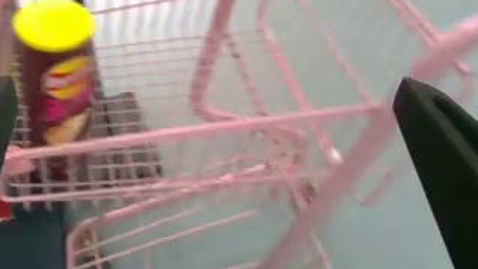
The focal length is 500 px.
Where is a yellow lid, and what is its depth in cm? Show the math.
Position in the image: (55, 26)
Edge pixels: (12, 25), (94, 25)
Size in pixels = 94 − 12 = 82 px
Actual size ≈ 7.0 cm
Depth = focal length × actual size / size in pixels = 500 × 7.0 / 82 = 42.7 cm
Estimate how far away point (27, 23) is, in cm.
43.5
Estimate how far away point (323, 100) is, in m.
1.50
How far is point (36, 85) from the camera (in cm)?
45.5
